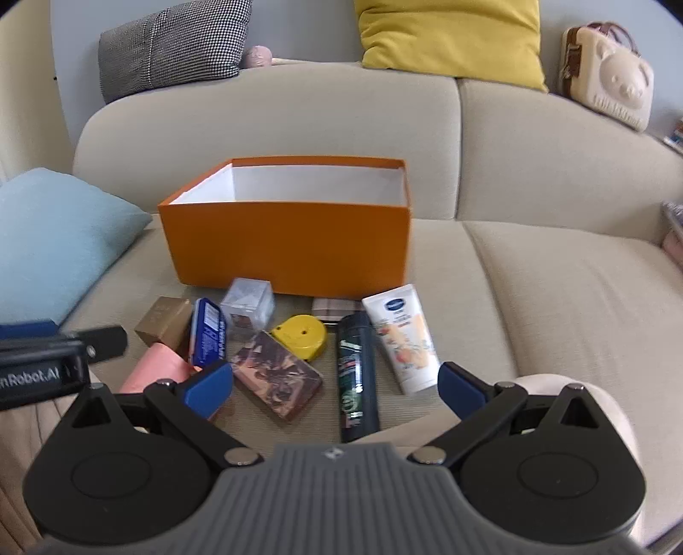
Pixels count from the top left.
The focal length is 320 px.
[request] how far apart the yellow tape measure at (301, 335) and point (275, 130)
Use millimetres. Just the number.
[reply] 432
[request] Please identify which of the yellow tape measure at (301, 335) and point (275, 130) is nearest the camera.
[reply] yellow tape measure at (301, 335)
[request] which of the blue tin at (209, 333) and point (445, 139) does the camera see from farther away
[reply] point (445, 139)
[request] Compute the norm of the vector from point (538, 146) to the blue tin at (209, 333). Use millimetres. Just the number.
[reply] 667
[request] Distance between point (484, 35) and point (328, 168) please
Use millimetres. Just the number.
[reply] 461
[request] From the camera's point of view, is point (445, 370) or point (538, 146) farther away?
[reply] point (538, 146)
